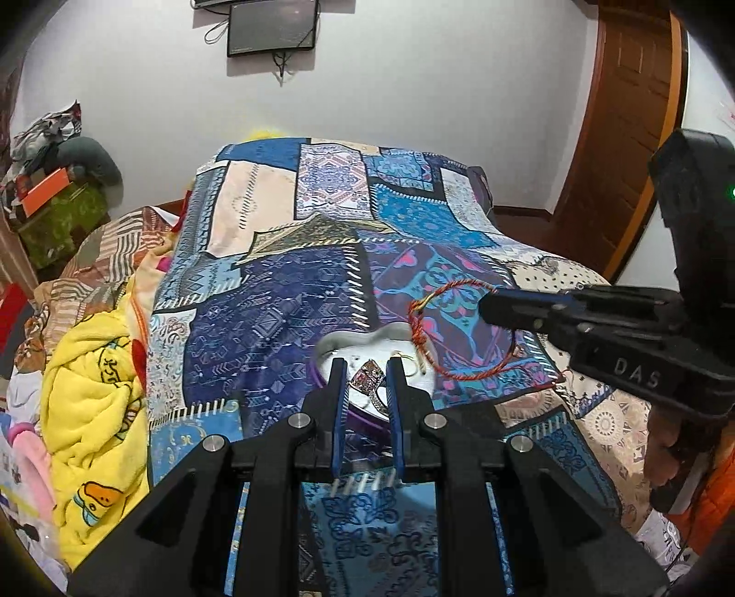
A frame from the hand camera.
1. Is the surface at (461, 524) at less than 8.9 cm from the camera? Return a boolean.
true
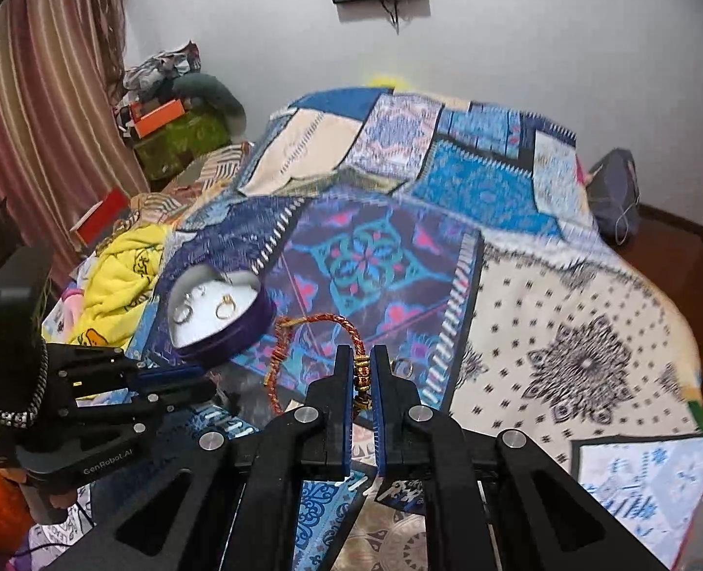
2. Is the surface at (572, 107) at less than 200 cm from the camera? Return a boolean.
true
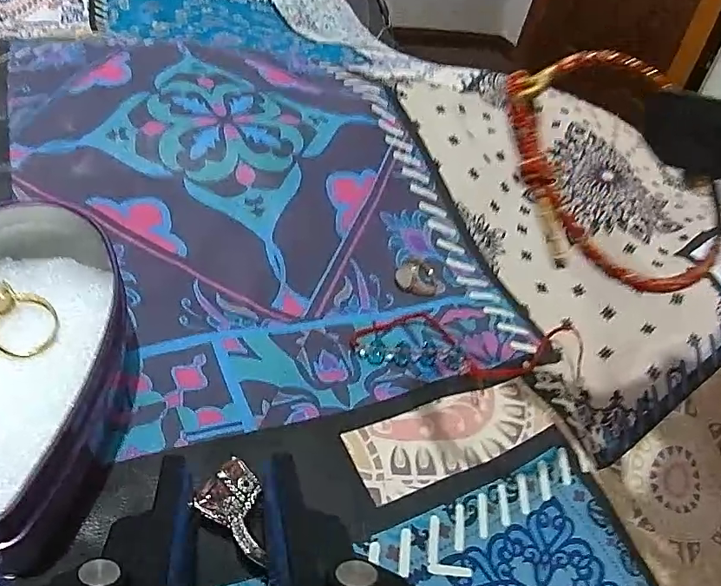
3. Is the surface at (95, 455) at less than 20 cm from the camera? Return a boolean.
true
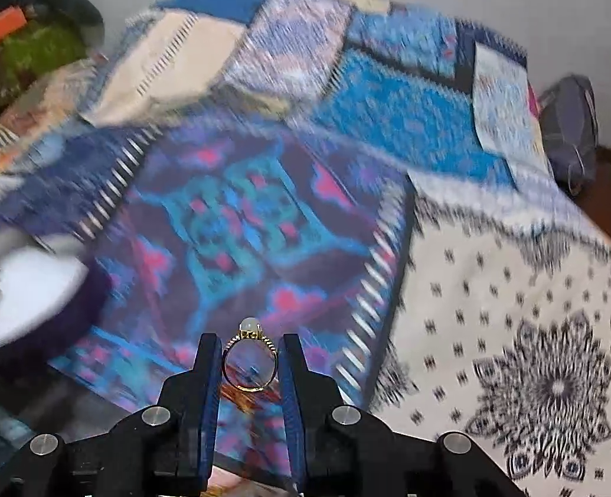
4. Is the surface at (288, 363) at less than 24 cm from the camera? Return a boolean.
true
